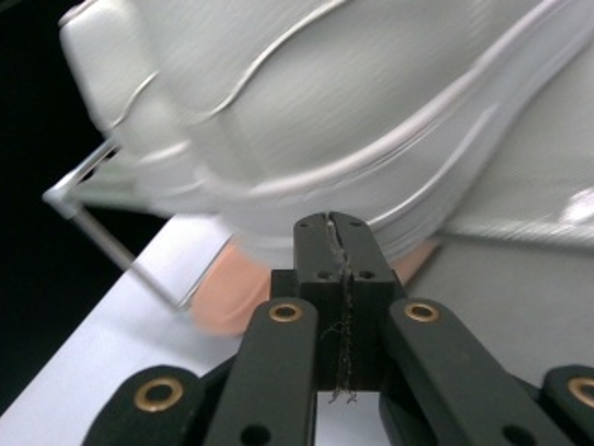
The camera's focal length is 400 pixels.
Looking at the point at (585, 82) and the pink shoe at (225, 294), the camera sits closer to the point at (585, 82).
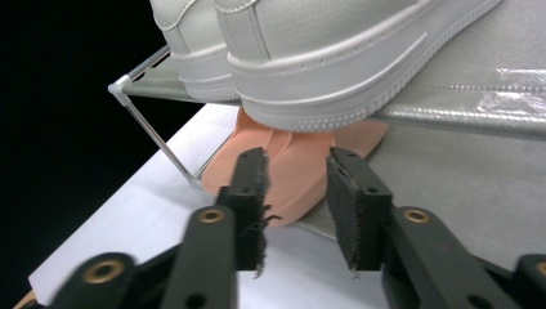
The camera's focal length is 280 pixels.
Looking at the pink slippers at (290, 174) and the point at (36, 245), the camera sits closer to the pink slippers at (290, 174).
